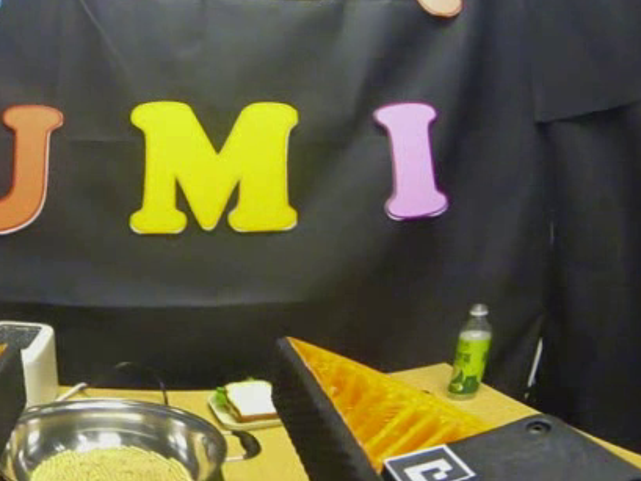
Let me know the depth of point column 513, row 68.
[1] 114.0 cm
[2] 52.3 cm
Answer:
[1] 114.0 cm
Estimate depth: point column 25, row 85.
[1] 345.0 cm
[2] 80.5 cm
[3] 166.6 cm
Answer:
[2] 80.5 cm
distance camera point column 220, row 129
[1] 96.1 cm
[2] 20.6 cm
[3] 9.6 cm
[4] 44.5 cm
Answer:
[1] 96.1 cm
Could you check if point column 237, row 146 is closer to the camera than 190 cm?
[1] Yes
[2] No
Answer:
[1] Yes
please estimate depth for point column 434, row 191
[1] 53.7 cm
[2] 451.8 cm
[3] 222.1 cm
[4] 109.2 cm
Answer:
[4] 109.2 cm
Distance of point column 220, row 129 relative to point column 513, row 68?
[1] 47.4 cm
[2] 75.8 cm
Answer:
[2] 75.8 cm
